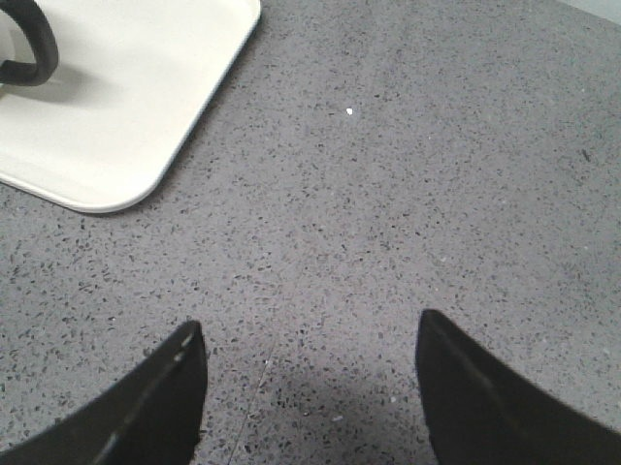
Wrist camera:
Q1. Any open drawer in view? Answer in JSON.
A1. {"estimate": false}

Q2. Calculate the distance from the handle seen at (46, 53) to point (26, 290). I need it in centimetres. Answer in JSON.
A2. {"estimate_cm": 12.5}

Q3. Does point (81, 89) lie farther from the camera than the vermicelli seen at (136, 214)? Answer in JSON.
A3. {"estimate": null}

